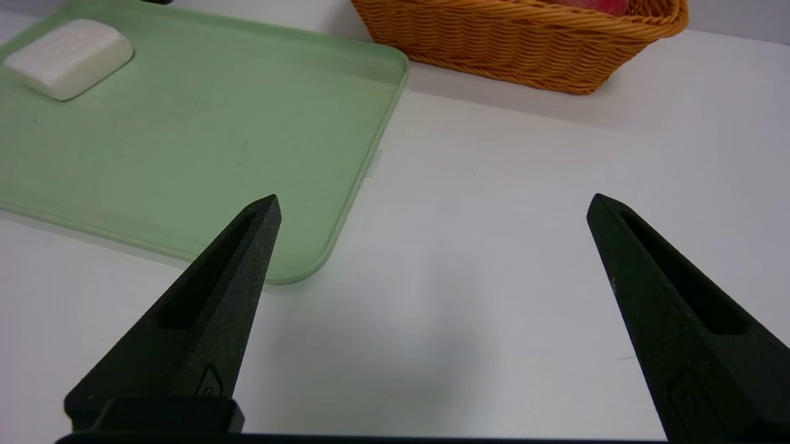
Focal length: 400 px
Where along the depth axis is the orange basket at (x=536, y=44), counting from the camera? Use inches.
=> 13.1 in
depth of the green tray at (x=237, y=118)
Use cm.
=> 34.5 cm
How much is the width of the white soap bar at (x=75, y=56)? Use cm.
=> 8.7 cm
